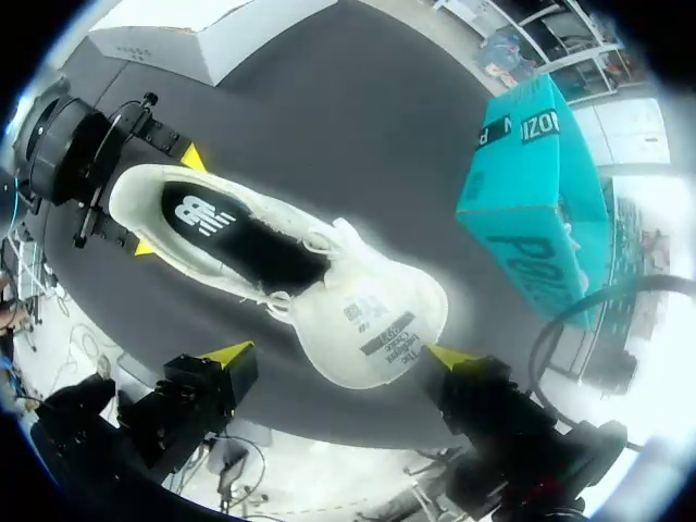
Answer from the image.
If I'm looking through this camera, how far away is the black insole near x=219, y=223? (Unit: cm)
18.3
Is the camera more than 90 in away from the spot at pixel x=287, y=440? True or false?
False.
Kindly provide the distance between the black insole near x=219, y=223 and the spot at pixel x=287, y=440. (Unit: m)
1.478
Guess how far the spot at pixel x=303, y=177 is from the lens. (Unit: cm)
23.3
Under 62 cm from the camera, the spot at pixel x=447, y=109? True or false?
True.
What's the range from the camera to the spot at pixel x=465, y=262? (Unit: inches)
11.9
